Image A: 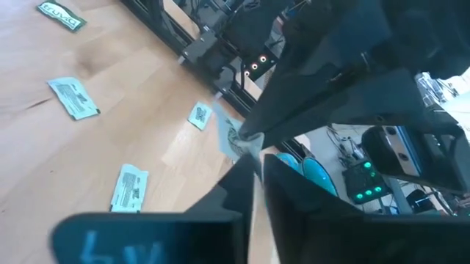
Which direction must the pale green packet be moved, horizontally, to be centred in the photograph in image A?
right

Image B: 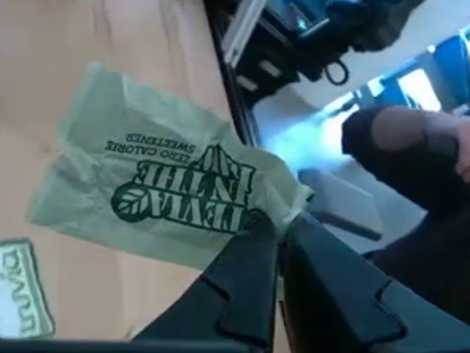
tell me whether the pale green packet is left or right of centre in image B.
left

